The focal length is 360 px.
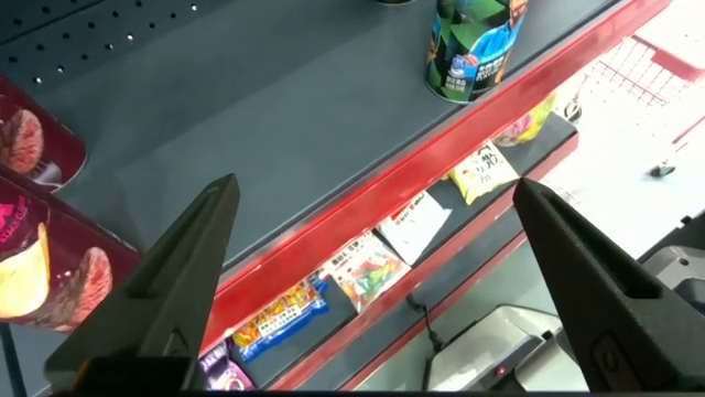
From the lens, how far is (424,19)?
0.369 metres

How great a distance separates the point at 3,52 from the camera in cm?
32.7

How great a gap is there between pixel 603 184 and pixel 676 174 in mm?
278

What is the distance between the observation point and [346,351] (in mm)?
969

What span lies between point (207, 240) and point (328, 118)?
0.762ft

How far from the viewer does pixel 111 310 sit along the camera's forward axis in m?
0.074

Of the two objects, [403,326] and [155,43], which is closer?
[155,43]

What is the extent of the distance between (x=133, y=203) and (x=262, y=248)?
120 millimetres

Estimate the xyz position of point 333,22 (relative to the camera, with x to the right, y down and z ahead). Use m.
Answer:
(-0.022, -0.193, 0.378)

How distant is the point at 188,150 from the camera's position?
308 millimetres

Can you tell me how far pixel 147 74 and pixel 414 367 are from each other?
0.980 m

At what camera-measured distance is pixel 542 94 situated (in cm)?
35.0

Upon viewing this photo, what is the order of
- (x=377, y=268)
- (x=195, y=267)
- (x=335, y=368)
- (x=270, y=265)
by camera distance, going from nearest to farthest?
(x=195, y=267) < (x=270, y=265) < (x=377, y=268) < (x=335, y=368)

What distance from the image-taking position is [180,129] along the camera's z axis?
320mm

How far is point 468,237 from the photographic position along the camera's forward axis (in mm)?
729

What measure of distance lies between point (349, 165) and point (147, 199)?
16.4cm

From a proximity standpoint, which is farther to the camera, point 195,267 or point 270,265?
point 270,265

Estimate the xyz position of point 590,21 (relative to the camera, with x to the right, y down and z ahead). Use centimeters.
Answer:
(22.9, -17.8, 34.5)

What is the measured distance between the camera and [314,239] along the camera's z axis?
272 millimetres

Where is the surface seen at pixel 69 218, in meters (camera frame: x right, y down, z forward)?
(-0.149, 0.007, 0.187)

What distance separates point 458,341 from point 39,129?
35.12 inches

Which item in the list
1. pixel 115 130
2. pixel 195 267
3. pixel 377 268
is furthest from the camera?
pixel 377 268

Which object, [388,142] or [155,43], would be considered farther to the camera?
[155,43]
